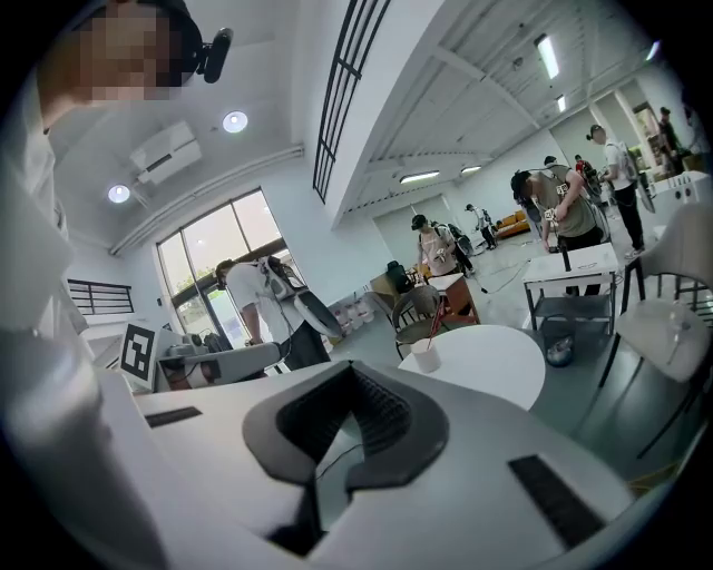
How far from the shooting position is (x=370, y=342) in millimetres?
2839

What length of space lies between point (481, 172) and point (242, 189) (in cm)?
745.6

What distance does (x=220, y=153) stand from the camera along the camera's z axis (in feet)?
9.60

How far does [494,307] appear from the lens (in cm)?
207.3

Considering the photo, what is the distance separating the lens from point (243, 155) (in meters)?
3.29

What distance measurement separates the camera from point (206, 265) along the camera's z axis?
12.016ft

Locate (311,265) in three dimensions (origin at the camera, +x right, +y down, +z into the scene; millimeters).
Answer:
(-1083, -377, 4169)

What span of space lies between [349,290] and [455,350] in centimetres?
376.3

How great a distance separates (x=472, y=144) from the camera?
298.2 centimetres

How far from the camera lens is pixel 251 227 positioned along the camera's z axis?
4.09 metres

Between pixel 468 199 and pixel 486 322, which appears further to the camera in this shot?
pixel 468 199

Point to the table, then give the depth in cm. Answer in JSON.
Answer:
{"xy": [496, 362], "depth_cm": 40.5}

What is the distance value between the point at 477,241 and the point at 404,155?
13.436 feet

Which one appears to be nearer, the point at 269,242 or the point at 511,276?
the point at 511,276

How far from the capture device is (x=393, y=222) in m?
5.08

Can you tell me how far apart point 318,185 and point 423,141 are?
273.0 cm

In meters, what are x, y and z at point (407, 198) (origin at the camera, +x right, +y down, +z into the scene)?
(1.745, -2.704, 5.125)

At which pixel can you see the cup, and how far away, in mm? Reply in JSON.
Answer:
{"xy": [426, 355], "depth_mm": 514}

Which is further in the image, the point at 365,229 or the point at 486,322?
the point at 365,229
